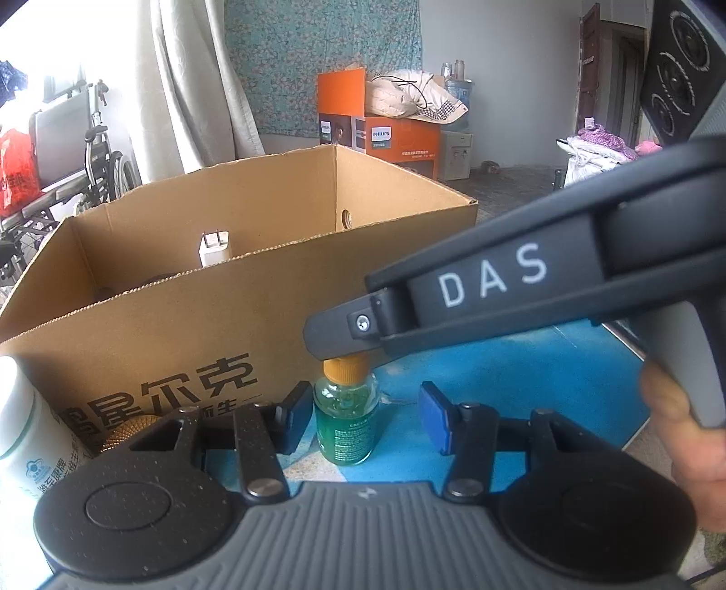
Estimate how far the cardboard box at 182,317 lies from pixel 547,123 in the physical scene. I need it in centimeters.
364.2 cm or so.

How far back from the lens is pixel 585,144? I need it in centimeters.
Roughly 116.6 cm.

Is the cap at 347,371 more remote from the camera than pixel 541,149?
No.

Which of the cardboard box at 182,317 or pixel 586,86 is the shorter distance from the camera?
Should be the cardboard box at 182,317.

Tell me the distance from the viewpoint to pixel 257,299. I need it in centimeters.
Roughly 16.6 cm from the viewpoint.

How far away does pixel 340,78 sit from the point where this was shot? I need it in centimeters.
It's roughly 127.9 cm from the lens.

